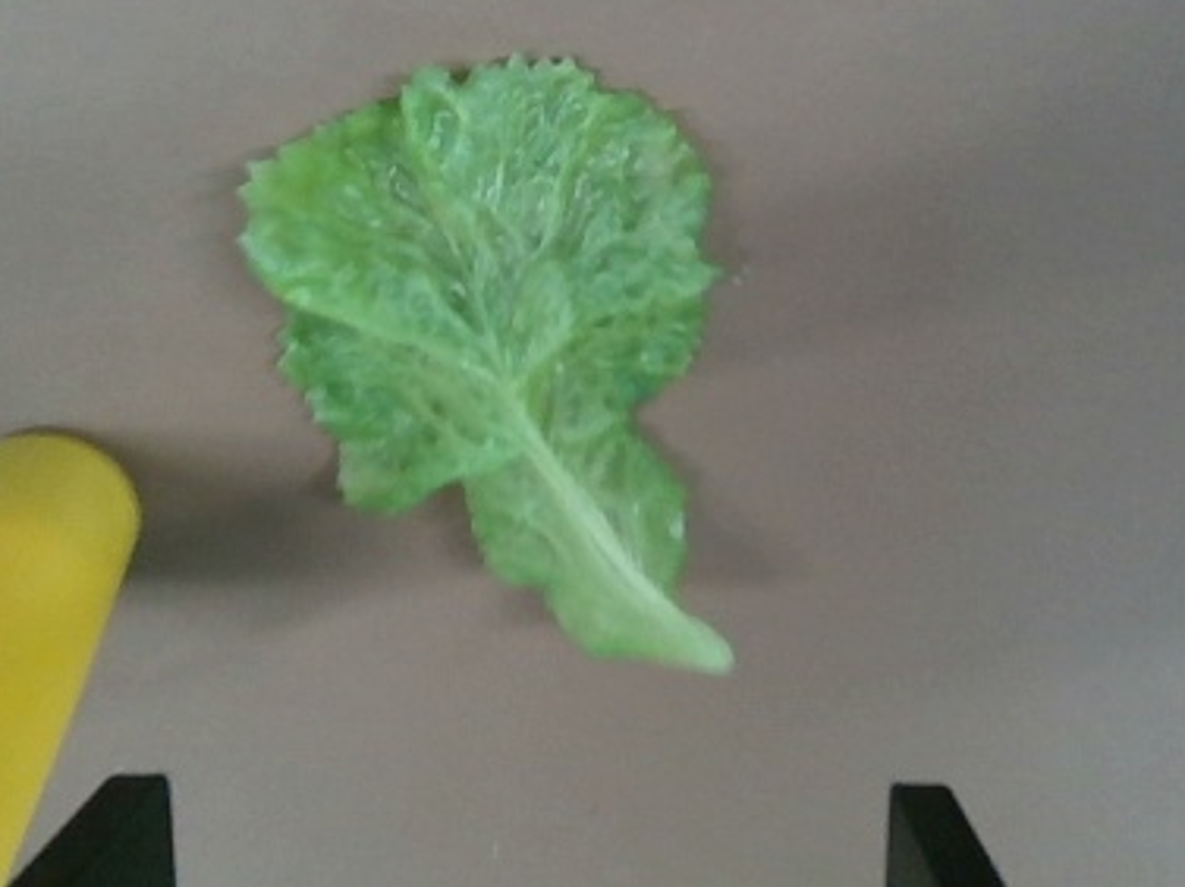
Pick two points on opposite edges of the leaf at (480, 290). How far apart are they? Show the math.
True span ~ 13.1 cm
Edge pixels: (471, 69), (492, 569)
Apparent span = sqrt((492 - 471)**2 + (569 - 69)**2) = 500 px
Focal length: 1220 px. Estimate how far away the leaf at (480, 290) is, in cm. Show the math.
Depth = focal length * true span / apparent span = 1220 * 13.1 / 500 = 32.0 cm
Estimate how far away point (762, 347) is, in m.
0.332
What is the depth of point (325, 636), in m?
0.355
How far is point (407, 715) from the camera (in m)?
0.371
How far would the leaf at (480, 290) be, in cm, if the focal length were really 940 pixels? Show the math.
Depth = focal length * true span / apparent span = 940 * 13.1 / 500 = 24.6 cm
